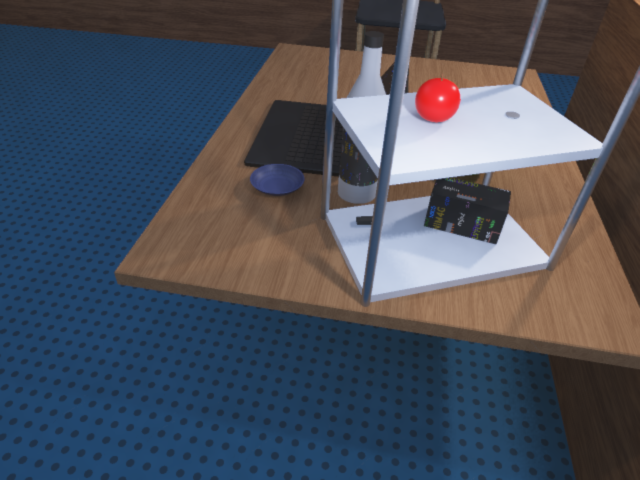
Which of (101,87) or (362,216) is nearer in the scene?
(362,216)

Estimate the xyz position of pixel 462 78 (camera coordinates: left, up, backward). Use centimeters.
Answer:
(-41.7, 47.3, -142.8)

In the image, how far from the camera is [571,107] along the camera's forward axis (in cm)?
153.9

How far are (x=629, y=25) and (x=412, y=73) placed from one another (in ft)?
1.808

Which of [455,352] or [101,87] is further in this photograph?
[101,87]

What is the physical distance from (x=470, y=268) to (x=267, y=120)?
0.612 metres

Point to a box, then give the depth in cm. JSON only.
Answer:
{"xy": [468, 209], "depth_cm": 80.8}

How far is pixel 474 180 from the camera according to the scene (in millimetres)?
1010

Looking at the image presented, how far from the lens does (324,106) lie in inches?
47.99

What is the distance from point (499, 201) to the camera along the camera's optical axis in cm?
80.6

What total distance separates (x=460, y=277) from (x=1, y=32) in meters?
3.774

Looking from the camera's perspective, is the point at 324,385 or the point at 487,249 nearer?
the point at 487,249

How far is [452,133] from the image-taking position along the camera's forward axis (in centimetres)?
67.8

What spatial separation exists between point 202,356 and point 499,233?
0.917 m

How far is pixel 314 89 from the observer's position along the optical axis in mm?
1324

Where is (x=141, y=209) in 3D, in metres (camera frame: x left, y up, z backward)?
(0.691, 0.118, -1.886)

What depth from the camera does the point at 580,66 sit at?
3.100m

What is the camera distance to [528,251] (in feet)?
2.694
